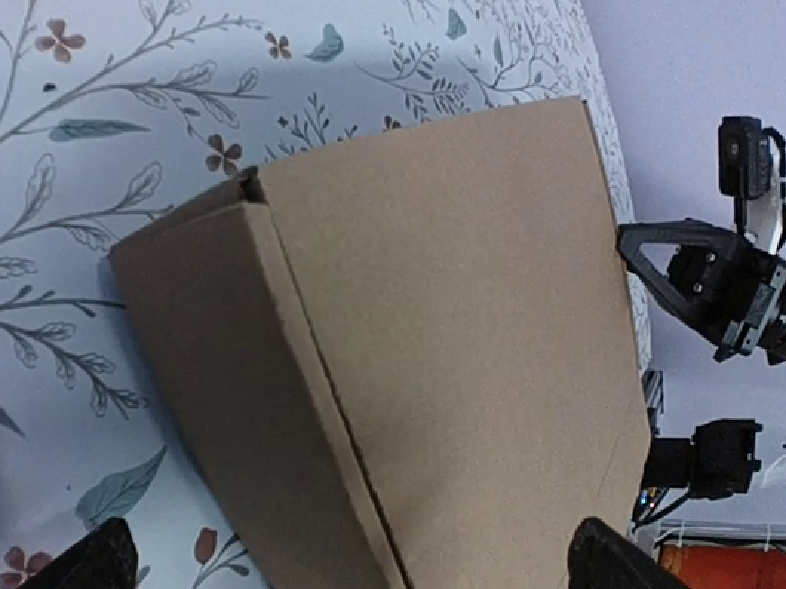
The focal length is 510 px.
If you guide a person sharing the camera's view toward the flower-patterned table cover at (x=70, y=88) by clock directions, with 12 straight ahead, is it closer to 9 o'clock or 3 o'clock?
9 o'clock
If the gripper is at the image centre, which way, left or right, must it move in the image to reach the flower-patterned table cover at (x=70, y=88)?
Left
